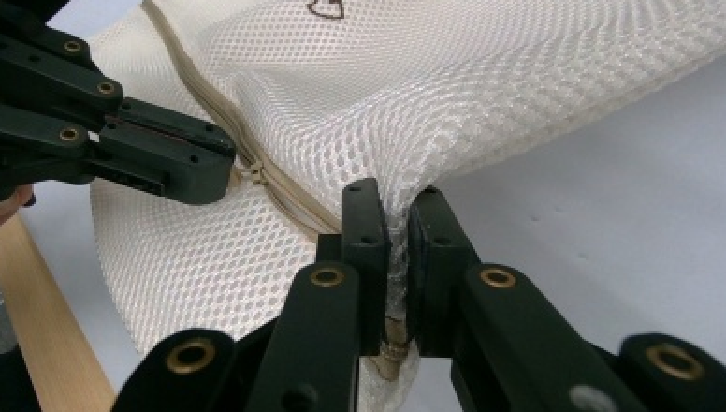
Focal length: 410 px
the surface at (616, 72) observed depth = 104 mm
the surface at (680, 317) depth = 143 mm
range to the surface at (562, 96) = 101 mm
the surface at (695, 115) range from camera = 163 mm
